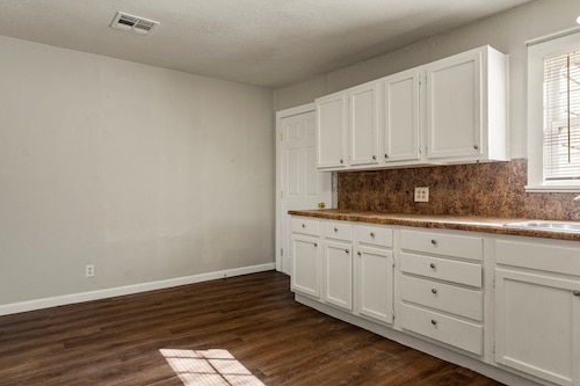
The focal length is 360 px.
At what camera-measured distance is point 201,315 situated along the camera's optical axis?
3210 millimetres

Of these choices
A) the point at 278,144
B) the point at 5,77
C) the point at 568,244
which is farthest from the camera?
the point at 278,144

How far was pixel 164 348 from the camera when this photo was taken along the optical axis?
2.56 meters

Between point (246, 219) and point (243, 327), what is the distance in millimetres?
1954

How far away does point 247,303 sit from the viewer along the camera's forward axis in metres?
3.56

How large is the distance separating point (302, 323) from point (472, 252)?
4.84 ft

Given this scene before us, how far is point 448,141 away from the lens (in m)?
2.72

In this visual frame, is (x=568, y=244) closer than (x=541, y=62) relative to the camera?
Yes

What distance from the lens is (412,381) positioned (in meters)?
2.17

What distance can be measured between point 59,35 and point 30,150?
1.08m

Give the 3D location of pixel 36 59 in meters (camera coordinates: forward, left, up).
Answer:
(3.29, 2.38, 1.25)

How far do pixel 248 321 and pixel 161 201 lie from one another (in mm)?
1775

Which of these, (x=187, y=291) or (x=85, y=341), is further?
(x=187, y=291)

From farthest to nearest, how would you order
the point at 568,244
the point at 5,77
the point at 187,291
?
1. the point at 187,291
2. the point at 5,77
3. the point at 568,244

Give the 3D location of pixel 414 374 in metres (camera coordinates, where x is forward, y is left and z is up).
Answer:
(2.25, -0.75, -1.11)

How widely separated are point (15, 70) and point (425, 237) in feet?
12.4

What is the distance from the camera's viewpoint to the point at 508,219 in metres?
2.59

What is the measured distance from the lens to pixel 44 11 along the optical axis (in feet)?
8.84

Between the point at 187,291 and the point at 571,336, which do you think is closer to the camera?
the point at 571,336

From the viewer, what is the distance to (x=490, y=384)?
2174mm

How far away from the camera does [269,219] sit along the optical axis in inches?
196

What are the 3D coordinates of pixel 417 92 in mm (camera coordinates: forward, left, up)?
(2865, -983, 786)

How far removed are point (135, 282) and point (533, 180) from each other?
3760 mm
